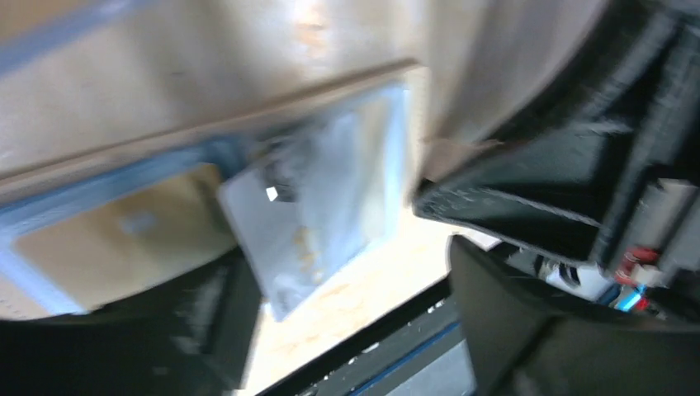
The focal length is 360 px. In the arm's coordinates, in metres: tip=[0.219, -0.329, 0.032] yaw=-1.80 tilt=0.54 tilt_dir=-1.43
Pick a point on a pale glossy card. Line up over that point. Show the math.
Pale glossy card: pixel (330, 198)
Spot straight below the gripper: (337, 220)
Gap right in the image: about -0.003 m
Gap up in the image: about 0.014 m
Image right, in the arm's axes = (cos(yaw), sin(yaw)) = (cos(-1.80), sin(-1.80)) = (-0.227, -0.974)
Image up, in the arm's axes = (-sin(yaw), cos(yaw)) = (0.974, -0.227)
Move = gap right * image right + gap up * image up = -0.003 * (-0.227, -0.974) + 0.014 * (0.974, -0.227) = (0.014, 0.000) m
Goal = tip + move = (0.219, -0.329) + (0.014, 0.000) = (0.233, -0.329) m
Length of the move = sqrt(0.014^2 + 0.000^2) = 0.014 m
Lined up to begin with (within 0.02 m)? 0.014 < 0.02, so yes
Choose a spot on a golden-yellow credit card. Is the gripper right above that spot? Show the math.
Golden-yellow credit card: pixel (107, 247)
Spot straight below the gripper: (337, 220)
Gap right in the image: about -0.086 m
Gap up in the image: about 0.019 m (as if seen from straight overhead; perspective puts the point's pixel below the landing spot)
Image right, in the arm's axes = (cos(yaw), sin(yaw)) = (cos(-1.80), sin(-1.80)) = (-0.227, -0.974)
Image up, in the arm's axes = (-sin(yaw), cos(yaw)) = (0.974, -0.227)
Move = gap right * image right + gap up * image up = -0.086 * (-0.227, -0.974) + 0.019 * (0.974, -0.227) = (0.038, 0.079) m
Goal = tip + move = (0.219, -0.329) + (0.038, 0.079) = (0.257, -0.250) m
Length of the move = sqrt(0.038^2 + 0.079^2) = 0.088 m
Lined up (within 0.02 m)? 0.088 >= 0.02, so no
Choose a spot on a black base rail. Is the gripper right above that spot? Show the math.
Black base rail: pixel (371, 330)
Spot straight below the gripper: (337, 220)
Gap right in the image: about 0.034 m
Gap up in the image: about -0.144 m
Image right, in the arm's axes = (cos(yaw), sin(yaw)) = (cos(-1.80), sin(-1.80)) = (-0.227, -0.974)
Image up, in the arm's axes = (-sin(yaw), cos(yaw)) = (0.974, -0.227)
Move = gap right * image right + gap up * image up = 0.034 * (-0.227, -0.974) + (-0.144) * (0.974, -0.227) = (-0.148, 0.000) m
Goal = tip + move = (0.219, -0.329) + (-0.148, 0.000) = (0.071, -0.329) m
Length of the move = sqrt((-0.148)^2 + 0.000^2) = 0.148 m
Lined up (within 0.02 m)? 0.148 >= 0.02, so no
